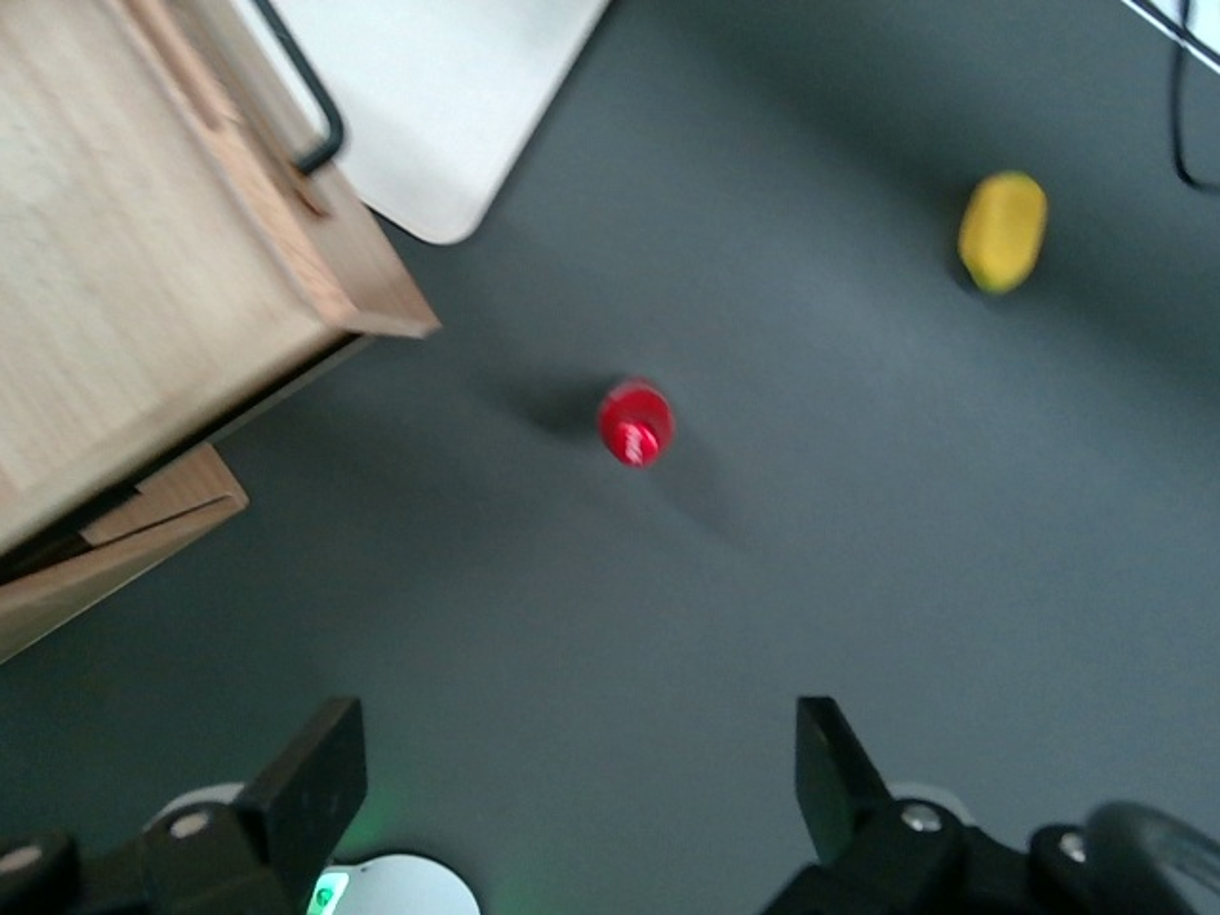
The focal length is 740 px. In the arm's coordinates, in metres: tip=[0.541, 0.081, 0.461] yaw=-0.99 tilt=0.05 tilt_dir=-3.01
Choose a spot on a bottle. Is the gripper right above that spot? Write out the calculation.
Bottle: at (635, 424)
Spot straight below the gripper: (616, 458)
Error right in the image ~ 0.011 m
Error up in the image ~ 0.020 m
Image right, in the arm's axes = (cos(yaw), sin(yaw)) = (cos(-0.99), sin(-0.99)) = (0.549, -0.836)
Image up, in the arm's axes = (-sin(yaw), cos(yaw)) = (0.836, 0.549)
Move = error right * image right + error up * image up = 0.011 * (0.549, -0.836) + 0.020 * (0.836, 0.549) = (0.023, 0.002) m
New position = tip + move = (0.541, 0.081) + (0.023, 0.002) = (0.564, 0.083) m
Length of the move = sqrt(0.023**2 + 0.002**2) = 0.023 m
Lined up (within 0.02 m)? 0.023 >= 0.02, so no
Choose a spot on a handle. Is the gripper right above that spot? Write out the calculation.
Handle: at (332, 122)
Spot straight below the gripper: (616, 458)
Error right in the image ~ -0.126 m
Error up in the image ~ 0.177 m
Image right, in the arm's axes = (cos(yaw), sin(yaw)) = (cos(-0.99), sin(-0.99)) = (0.549, -0.836)
Image up, in the arm's axes = (-sin(yaw), cos(yaw)) = (0.836, 0.549)
Move = error right * image right + error up * image up = -0.126 * (0.549, -0.836) + 0.177 * (0.836, 0.549) = (0.079, 0.203) m
New position = tip + move = (0.541, 0.081) + (0.079, 0.203) = (0.620, 0.284) m
Length of the move = sqrt(0.079**2 + 0.203**2) = 0.218 m
Lined up (within 0.02 m)? 0.218 >= 0.02, so no
